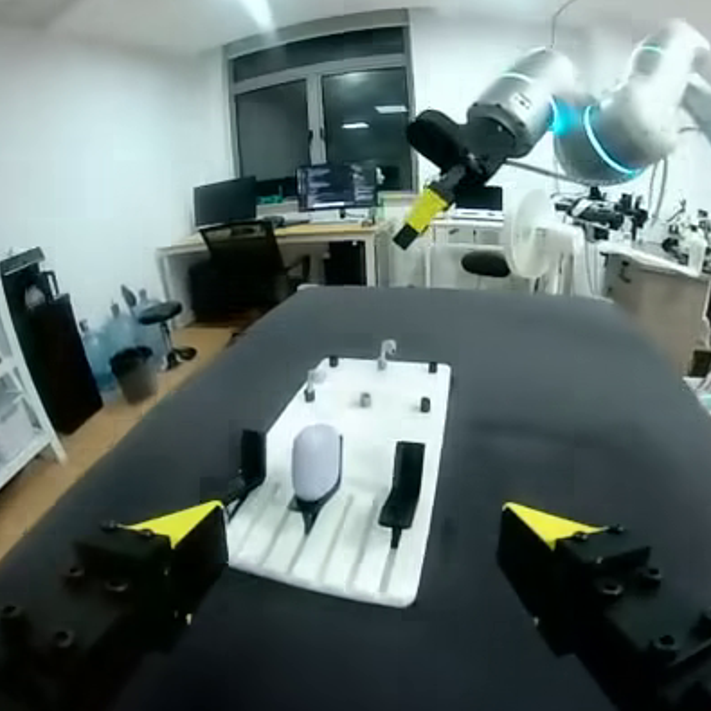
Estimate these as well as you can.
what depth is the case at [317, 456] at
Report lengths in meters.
0.24 m.
